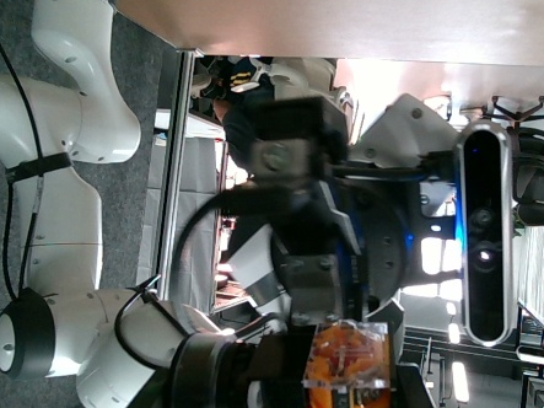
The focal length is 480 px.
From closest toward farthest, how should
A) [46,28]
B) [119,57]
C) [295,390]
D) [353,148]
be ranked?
[295,390] → [353,148] → [46,28] → [119,57]

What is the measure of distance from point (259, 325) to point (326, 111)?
0.150 meters

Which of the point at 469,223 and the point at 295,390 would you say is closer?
the point at 295,390

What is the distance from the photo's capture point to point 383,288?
0.256m

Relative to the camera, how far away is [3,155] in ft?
1.984

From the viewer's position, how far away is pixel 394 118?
10.72 inches

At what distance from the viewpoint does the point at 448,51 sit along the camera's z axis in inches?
47.08

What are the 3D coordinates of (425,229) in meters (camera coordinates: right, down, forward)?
(0.082, 0.013, 0.248)

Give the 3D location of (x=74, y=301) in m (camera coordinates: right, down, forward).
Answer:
(-0.225, 0.112, 0.568)

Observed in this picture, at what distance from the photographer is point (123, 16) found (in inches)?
49.94

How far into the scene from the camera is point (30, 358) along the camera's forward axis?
1.725 feet

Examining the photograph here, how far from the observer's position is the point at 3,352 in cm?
54.3

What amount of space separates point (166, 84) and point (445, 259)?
136.6 centimetres

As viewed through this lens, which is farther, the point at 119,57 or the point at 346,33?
the point at 119,57

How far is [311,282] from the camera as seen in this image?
247mm

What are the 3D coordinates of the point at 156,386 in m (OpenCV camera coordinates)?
(-0.034, 0.054, 0.143)

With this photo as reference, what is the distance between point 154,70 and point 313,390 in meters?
1.409

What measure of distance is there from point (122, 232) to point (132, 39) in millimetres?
535

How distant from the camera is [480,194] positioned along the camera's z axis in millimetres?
211

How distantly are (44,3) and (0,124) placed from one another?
239 mm

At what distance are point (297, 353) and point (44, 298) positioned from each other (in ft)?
1.636

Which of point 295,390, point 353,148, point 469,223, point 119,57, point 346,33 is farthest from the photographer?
point 119,57

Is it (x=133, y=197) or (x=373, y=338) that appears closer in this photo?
(x=373, y=338)
